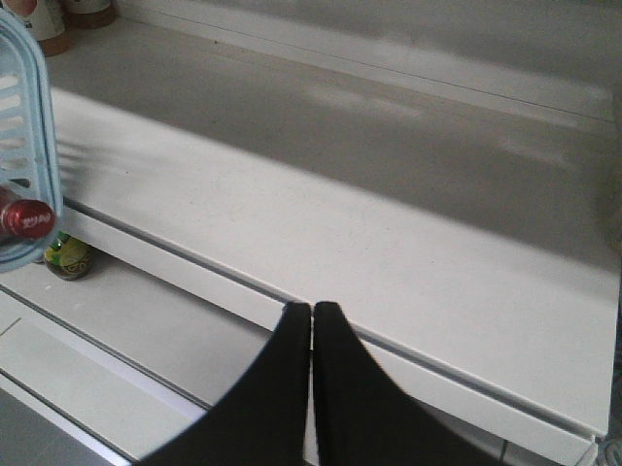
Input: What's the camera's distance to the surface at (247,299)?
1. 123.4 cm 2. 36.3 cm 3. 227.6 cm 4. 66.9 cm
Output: 2
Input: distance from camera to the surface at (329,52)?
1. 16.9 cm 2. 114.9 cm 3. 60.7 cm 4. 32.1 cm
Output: 3
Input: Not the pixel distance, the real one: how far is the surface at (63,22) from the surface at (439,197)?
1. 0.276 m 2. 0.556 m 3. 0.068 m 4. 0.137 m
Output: 2
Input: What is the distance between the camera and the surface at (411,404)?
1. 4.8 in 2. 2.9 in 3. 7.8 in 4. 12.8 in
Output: 2
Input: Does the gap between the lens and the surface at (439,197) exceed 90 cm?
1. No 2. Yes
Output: 1
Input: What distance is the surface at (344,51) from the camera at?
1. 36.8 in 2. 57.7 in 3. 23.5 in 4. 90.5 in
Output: 3
